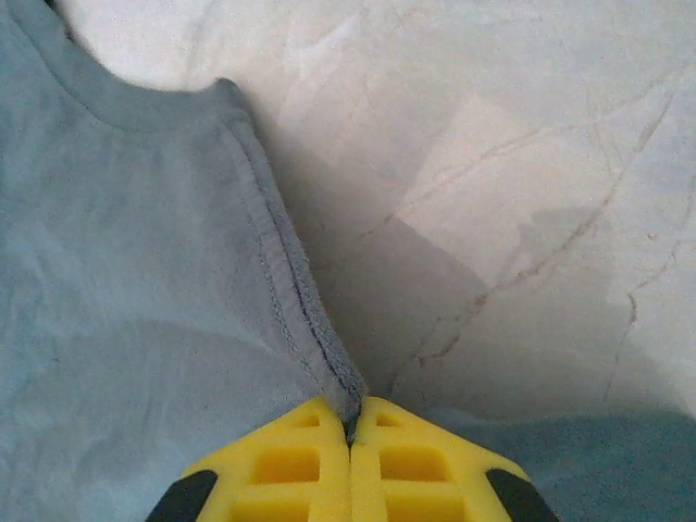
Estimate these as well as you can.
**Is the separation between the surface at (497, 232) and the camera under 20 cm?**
yes

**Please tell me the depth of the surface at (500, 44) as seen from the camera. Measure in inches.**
Around 5.9 in.

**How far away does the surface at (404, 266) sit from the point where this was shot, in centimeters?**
The camera is 16.8 cm from the surface at (404, 266).

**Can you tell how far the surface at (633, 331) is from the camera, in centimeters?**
Close to 13.5 cm.

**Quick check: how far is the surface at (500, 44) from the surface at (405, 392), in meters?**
The distance is about 0.134 m.

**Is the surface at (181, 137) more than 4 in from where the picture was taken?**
yes

